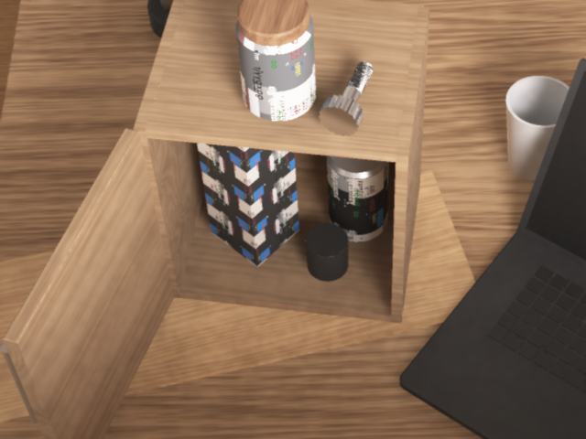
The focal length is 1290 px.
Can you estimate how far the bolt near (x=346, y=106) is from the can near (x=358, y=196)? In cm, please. Around 23 cm.
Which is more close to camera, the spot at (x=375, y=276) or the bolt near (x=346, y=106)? The nearer one is the bolt near (x=346, y=106).
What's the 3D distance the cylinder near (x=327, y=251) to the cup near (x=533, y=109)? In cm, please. Close to 31 cm.
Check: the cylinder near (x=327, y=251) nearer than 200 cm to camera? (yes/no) yes
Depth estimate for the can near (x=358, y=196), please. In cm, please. 138 cm from the camera.
